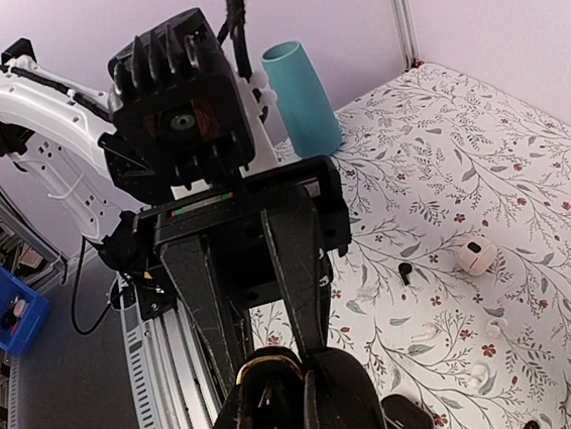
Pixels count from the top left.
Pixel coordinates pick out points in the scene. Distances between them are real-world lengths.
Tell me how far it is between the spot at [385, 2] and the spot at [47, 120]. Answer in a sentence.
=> The vector from the spot at [385, 2] to the spot at [47, 120] has a length of 0.766 meters.
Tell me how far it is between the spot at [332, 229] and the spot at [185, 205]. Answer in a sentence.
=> The vector from the spot at [332, 229] to the spot at [185, 205] has a length of 0.072 meters.
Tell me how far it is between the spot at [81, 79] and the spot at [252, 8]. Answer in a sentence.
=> The vector from the spot at [81, 79] to the spot at [252, 8] has a length of 0.360 meters.
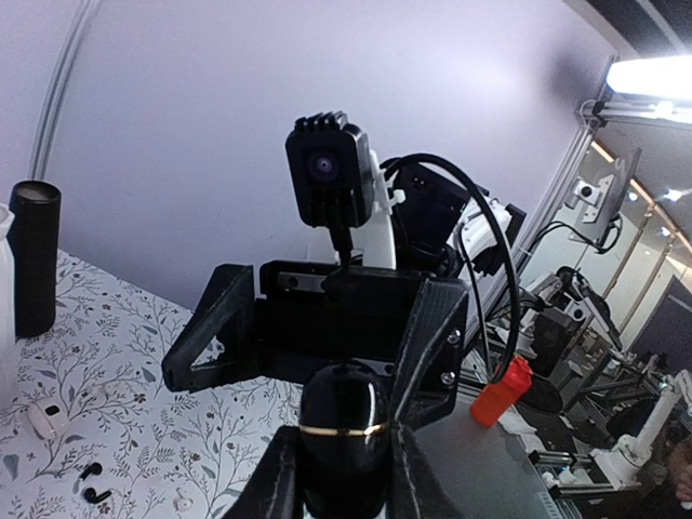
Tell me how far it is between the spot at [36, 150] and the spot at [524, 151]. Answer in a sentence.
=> The vector from the spot at [36, 150] to the spot at [524, 151] has a length of 1.007 meters.
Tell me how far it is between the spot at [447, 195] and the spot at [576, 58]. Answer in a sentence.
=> The vector from the spot at [447, 195] to the spot at [576, 58] has a length of 0.676 meters.
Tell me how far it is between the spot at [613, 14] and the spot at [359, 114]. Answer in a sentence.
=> The vector from the spot at [613, 14] to the spot at [359, 114] has a length of 2.381 meters.
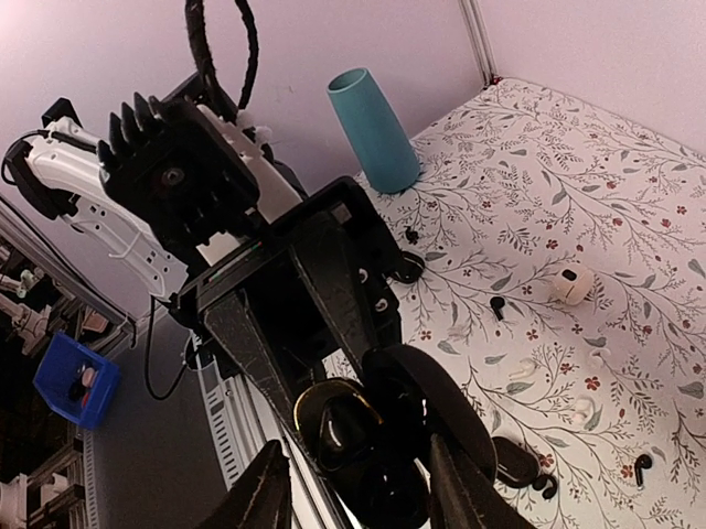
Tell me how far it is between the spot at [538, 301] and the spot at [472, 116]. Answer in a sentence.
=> The vector from the spot at [538, 301] to the spot at [472, 116] has a length of 0.448 meters.
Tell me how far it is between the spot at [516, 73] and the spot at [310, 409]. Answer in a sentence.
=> The vector from the spot at [516, 73] to the spot at [310, 409] has a length of 0.864 meters.
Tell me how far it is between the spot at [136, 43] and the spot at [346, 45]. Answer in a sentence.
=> The vector from the spot at [136, 43] to the spot at [346, 45] has a length of 0.385 meters.
